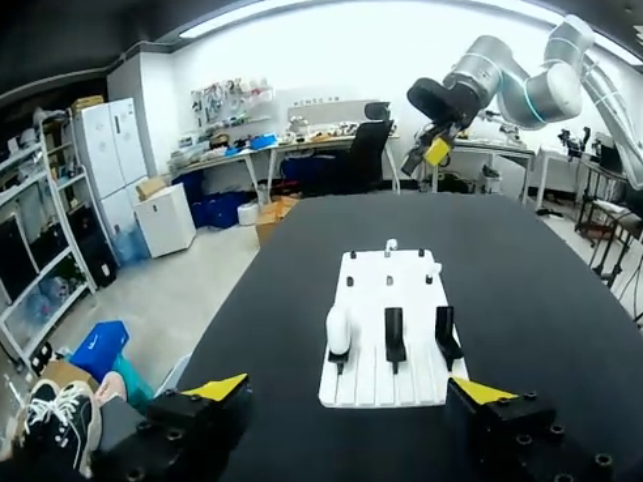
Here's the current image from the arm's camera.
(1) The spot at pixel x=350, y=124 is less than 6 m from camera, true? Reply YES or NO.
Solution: YES
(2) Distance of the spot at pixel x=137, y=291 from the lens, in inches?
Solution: 80.3 in
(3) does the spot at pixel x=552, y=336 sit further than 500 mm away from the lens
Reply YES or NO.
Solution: NO
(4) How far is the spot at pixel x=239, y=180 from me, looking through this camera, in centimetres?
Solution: 331.9 cm
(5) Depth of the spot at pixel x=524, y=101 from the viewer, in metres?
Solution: 0.359 m
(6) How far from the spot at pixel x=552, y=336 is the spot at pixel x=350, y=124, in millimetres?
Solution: 2926 mm
